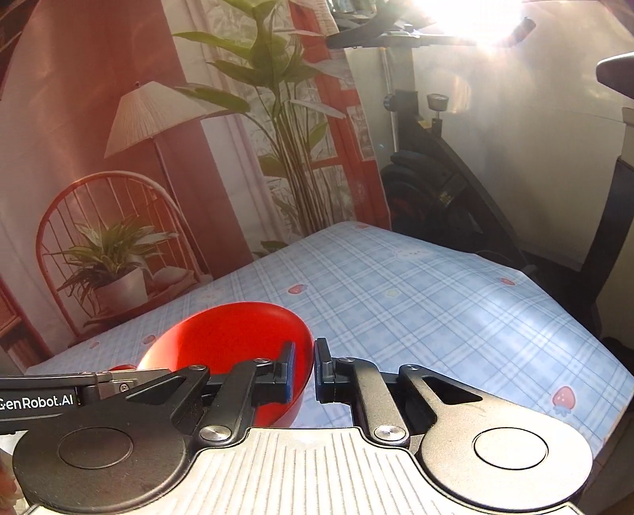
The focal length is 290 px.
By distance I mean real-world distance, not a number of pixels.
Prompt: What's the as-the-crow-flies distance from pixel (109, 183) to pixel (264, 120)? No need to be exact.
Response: Approx. 0.37m

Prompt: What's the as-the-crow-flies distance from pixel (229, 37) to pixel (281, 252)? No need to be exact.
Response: Approx. 0.50m

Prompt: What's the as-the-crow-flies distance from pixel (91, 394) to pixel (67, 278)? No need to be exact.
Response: Approx. 0.60m

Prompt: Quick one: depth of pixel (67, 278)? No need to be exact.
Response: Approx. 0.55m

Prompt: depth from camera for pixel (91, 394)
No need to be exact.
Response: Approx. 0.14m

